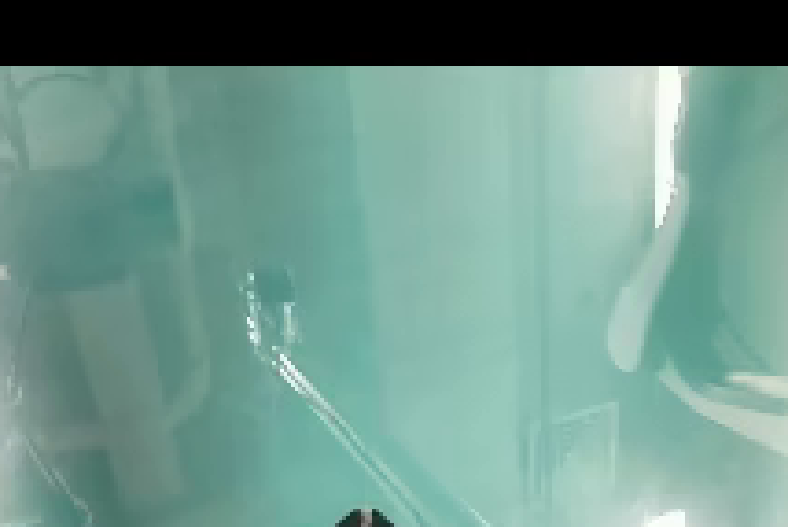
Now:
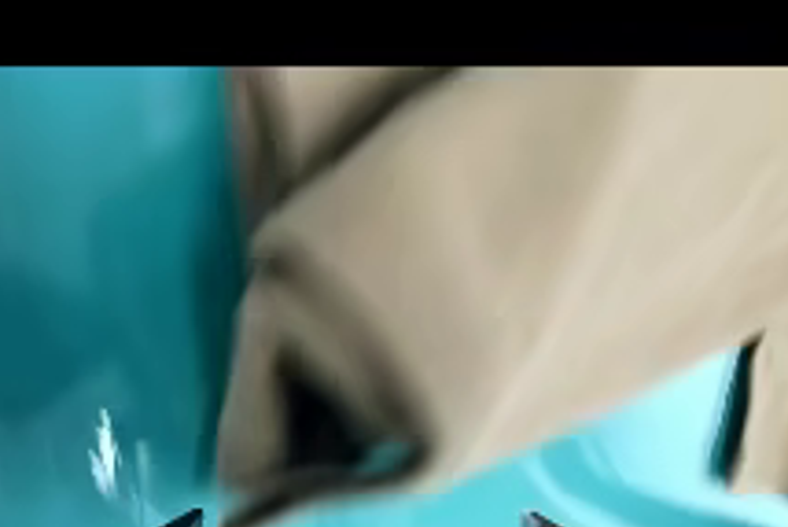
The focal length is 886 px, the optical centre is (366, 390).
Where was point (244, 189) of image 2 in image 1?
out of view
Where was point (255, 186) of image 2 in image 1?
out of view
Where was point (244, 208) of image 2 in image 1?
out of view
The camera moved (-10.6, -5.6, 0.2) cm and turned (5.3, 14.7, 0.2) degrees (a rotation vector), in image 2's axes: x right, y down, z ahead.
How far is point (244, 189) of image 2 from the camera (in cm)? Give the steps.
Same point in image 1: out of view, so can't triangulate
Depth: about 21.7 cm
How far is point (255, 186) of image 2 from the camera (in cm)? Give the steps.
Same point in image 1: out of view, so can't triangulate
Depth: about 21.7 cm
